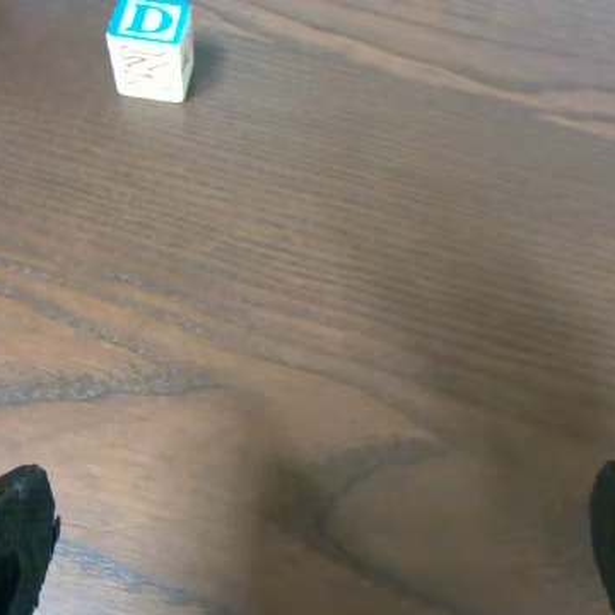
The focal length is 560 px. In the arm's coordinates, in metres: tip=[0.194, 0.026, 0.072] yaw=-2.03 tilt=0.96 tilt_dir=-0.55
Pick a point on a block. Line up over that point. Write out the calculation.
Block: pixel (151, 35)
Spot straight below the gripper: (278, 560)
Error right in the picture ~ -0.063 m
Error up in the picture ~ 0.189 m
Picture right, in the arm's axes = (cos(yaw), sin(yaw)) = (cos(-2.03), sin(-2.03)) = (-0.443, -0.896)
Picture up, in the arm's axes = (-sin(yaw), cos(yaw)) = (0.896, -0.443)
Move = error right * picture right + error up * picture up = -0.063 * (-0.443, -0.896) + 0.189 * (0.896, -0.443) = (0.197, -0.027) m
Goal = tip + move = (0.194, 0.026) + (0.197, -0.027) = (0.391, -0.001) m
Length of the move = sqrt(0.197**2 + (-0.027)**2) = 0.199 m
Lined up before moving (within 0.02 m)? 0.199 >= 0.02, so no
